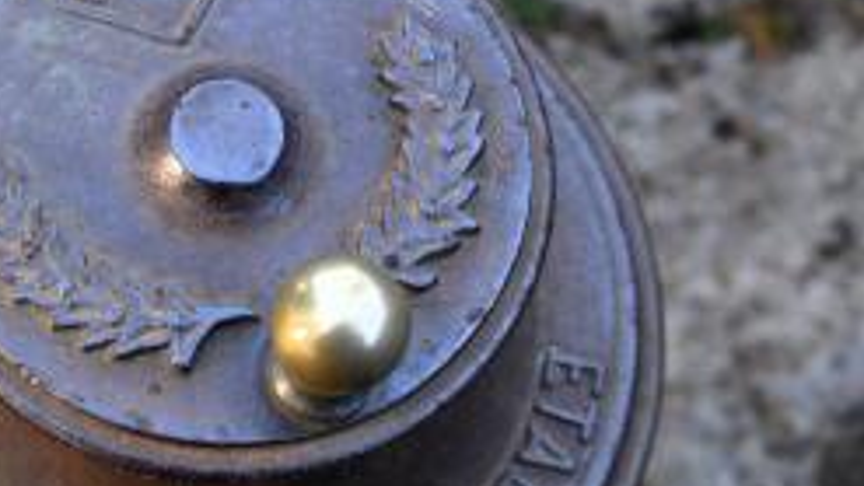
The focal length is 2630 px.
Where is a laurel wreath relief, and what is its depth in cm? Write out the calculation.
Position in the image: (173, 309)
Edge pixels: (8, 291), (480, 145)
Span in pixels = √((480 - 8)² + (291 - 145)²) = 494 px
Actual span ≈ 12.8 cm
Depth = focal length × actual span / span in pixels = 2630 × 12.8 / 494 = 68.1 cm
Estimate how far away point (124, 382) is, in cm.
66.7
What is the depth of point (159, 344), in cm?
66.7
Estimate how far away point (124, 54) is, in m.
0.703
